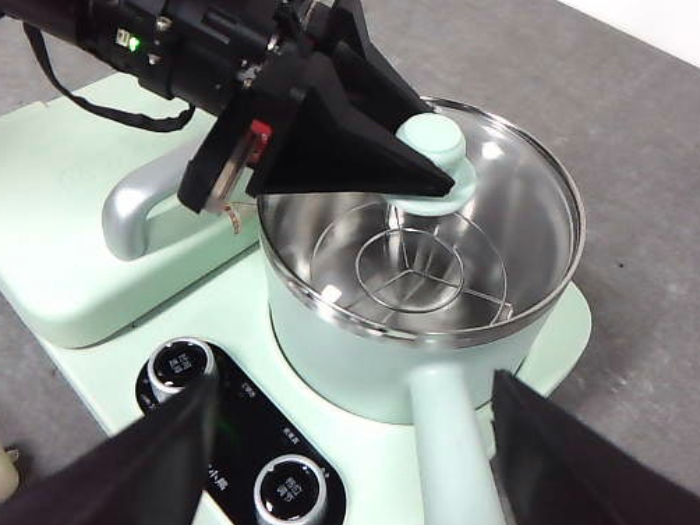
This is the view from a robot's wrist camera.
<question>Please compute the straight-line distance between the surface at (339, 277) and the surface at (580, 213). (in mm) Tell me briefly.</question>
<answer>roughly 125 millimeters</answer>
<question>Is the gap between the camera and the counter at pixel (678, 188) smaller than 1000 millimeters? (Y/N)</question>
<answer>Y</answer>
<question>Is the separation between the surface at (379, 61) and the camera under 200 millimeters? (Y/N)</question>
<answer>N</answer>
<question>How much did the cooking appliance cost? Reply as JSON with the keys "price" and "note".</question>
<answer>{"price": null, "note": "The price can't be told from the photo."}</answer>
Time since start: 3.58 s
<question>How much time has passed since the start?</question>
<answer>3.58 s</answer>
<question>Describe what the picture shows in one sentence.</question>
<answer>A black robot gripper holds the pale green knob of a clear lid over a pale green pot with a wire rack inside, on a matching appliance with two control dials.</answer>
